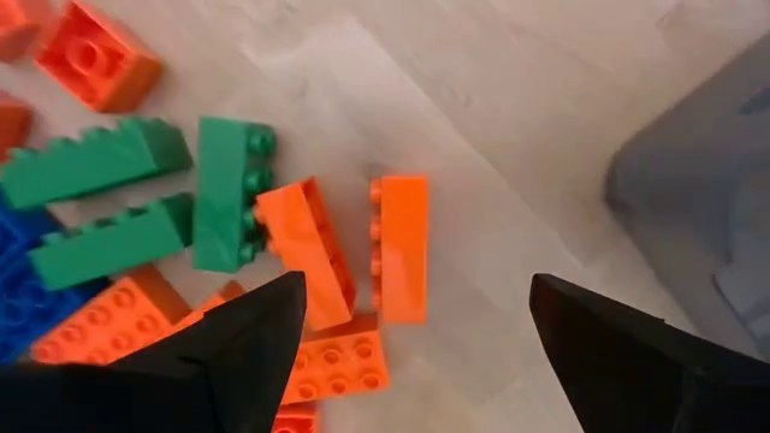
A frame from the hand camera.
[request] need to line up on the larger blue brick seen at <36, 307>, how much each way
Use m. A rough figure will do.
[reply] Move 0.16 meters to the left and 0.04 meters down.
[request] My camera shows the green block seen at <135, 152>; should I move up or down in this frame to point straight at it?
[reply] Go up.
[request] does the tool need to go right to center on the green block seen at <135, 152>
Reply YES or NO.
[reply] NO
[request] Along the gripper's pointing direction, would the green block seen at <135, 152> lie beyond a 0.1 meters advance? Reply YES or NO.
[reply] NO
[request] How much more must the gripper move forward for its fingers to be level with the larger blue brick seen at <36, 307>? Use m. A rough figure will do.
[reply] I'd say 0.05 meters.
